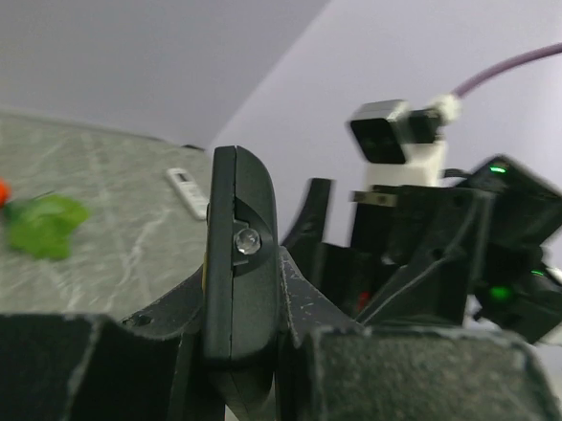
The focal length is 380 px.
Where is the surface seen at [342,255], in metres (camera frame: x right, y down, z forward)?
(0.046, 0.034, 0.286)

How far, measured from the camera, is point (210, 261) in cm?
7.6

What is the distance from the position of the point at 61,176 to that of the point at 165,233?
0.187 m

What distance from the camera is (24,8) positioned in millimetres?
493

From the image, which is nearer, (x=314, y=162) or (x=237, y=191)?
(x=237, y=191)

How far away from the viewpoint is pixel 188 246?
26.63 inches

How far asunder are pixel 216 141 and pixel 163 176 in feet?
0.876

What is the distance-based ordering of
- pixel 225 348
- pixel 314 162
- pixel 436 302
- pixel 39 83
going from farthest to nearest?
pixel 314 162, pixel 39 83, pixel 436 302, pixel 225 348

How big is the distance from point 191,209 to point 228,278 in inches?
27.27

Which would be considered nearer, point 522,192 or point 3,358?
point 3,358

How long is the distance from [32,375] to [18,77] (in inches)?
27.34

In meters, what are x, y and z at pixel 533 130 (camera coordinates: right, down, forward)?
(0.462, -0.146, 0.691)

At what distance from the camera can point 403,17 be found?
780 millimetres

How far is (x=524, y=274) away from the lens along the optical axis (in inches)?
11.29

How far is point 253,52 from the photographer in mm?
839

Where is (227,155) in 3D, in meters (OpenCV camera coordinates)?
(-0.012, -0.012, 0.081)

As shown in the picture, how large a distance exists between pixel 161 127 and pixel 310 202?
659 mm

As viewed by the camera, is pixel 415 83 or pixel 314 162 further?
pixel 314 162

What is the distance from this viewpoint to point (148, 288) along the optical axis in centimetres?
54.5

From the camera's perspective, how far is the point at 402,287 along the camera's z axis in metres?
0.199

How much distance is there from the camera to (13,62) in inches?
21.34

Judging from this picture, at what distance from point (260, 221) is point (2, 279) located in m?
0.453

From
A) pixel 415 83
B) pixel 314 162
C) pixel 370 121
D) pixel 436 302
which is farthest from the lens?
pixel 314 162
